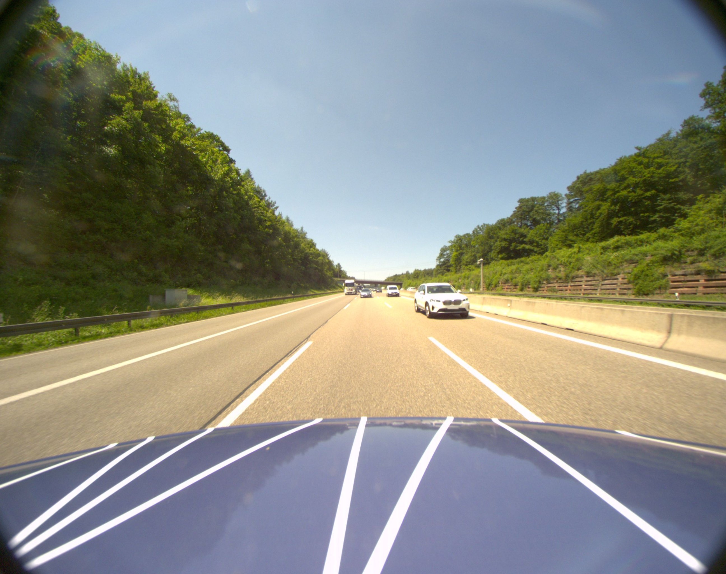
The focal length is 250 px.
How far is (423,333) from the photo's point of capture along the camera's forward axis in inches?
352

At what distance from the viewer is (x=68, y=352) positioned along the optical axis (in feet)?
25.3

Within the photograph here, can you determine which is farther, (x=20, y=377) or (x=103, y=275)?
(x=103, y=275)

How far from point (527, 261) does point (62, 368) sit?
191 feet

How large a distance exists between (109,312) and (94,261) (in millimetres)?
7726

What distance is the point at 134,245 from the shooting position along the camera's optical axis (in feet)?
64.3

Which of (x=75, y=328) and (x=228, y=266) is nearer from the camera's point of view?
(x=75, y=328)

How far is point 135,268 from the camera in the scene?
18906 mm

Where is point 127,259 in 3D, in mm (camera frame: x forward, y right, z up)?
(19084, -17779, 2232)

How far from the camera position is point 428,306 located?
1301 cm

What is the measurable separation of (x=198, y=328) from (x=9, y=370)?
230 inches

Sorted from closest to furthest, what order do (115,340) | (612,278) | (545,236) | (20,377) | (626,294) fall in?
(20,377), (115,340), (626,294), (612,278), (545,236)

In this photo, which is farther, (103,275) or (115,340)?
(103,275)

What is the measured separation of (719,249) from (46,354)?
42340 mm

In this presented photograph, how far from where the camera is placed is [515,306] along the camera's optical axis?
36.8 ft

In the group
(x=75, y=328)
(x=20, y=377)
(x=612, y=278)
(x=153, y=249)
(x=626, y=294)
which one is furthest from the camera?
(x=612, y=278)

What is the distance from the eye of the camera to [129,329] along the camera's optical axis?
10680 millimetres

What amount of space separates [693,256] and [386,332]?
33.1m

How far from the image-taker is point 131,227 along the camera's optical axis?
19.4 m

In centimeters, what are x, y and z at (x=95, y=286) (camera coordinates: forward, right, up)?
(1394, -1470, 21)

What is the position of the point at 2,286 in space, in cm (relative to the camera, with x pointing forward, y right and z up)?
(1034, -1468, 12)

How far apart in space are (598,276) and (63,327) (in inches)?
1837

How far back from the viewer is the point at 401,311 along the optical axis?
16.8 meters
